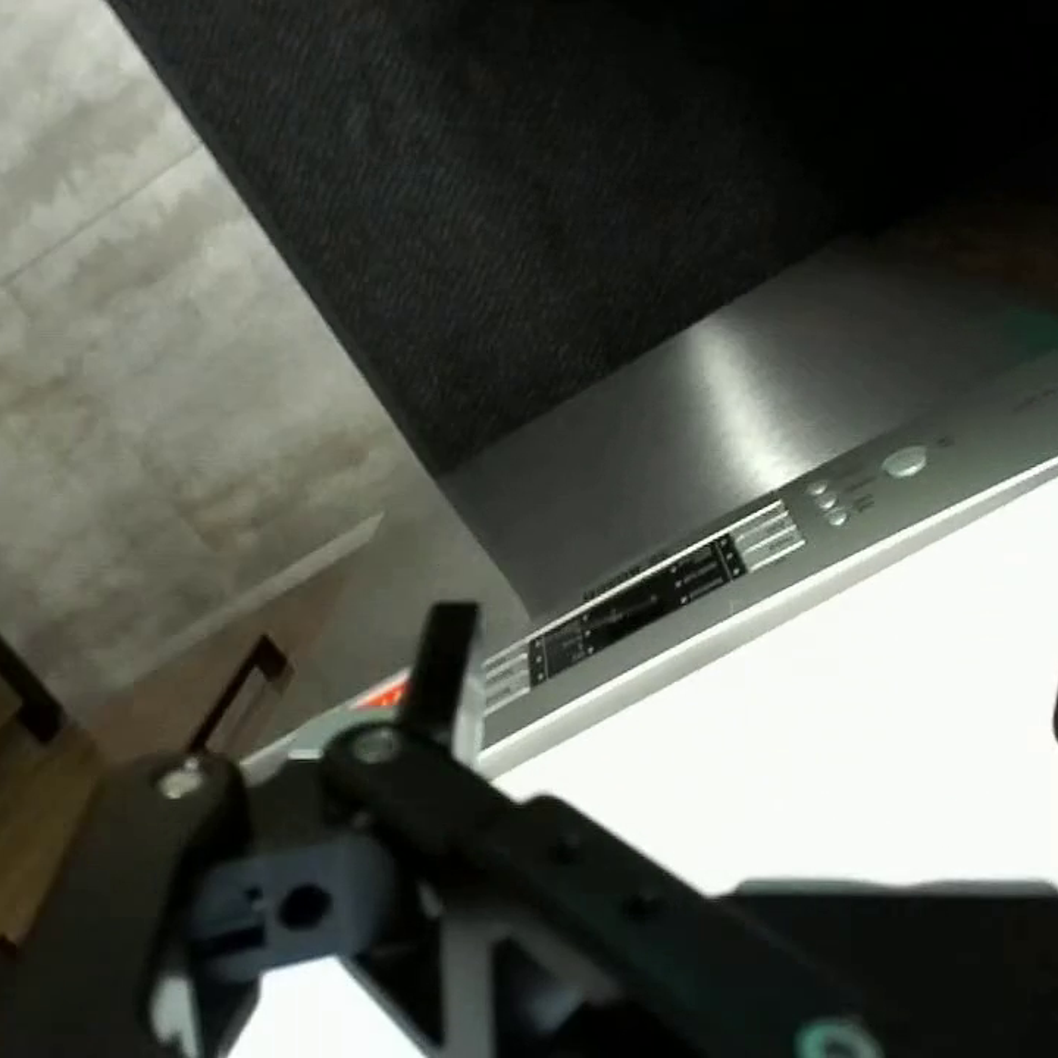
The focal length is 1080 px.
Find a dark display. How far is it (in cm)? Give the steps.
Pixel: (651, 597)
Endpoints: (529, 662), (737, 552)
Size in pixels = √((737 − 529)² + (662 − 552)²) = 235 px
True size ≈ 11.8 cm
Depth = focal length × true size / size in pixels = 1080 × 11.8 / 235 = 54.2 cm
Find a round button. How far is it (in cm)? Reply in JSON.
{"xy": [905, 460], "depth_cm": 51.0}
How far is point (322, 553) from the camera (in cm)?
148.8
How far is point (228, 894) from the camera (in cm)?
10.1
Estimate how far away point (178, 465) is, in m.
1.475
